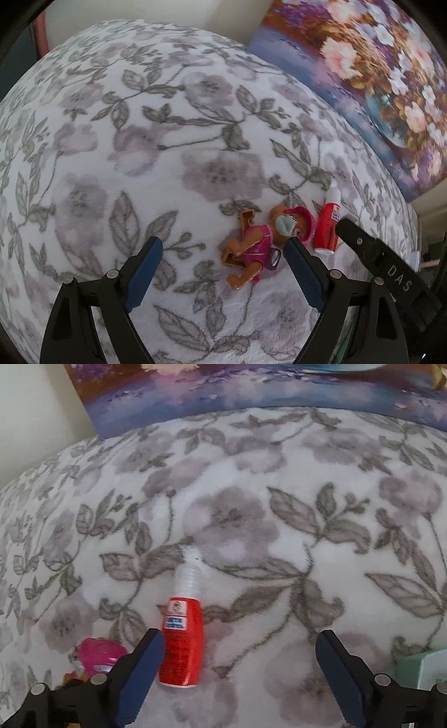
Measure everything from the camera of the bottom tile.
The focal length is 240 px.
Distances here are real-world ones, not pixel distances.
From the point at [110, 647] to the point at [431, 544] it is 23.6 centimetres.
As far as I can tell, the point at [431, 544] is 12.3 centimetres from the camera.
The range from the camera to the point at [288, 538] is 15.3 centimetres.
The point at [288, 538] and the point at [321, 527] sit about 2.6 centimetres from each other.
In the real scene, the point at [212, 722] and the point at [307, 702] are separated by 5.8 centimetres, point to point.
Looking at the point at [118, 501] and the point at [321, 527], what sits nearer the lens is the point at [321, 527].
The photo places the point at [212, 722] at a depth of 11.1 centimetres.
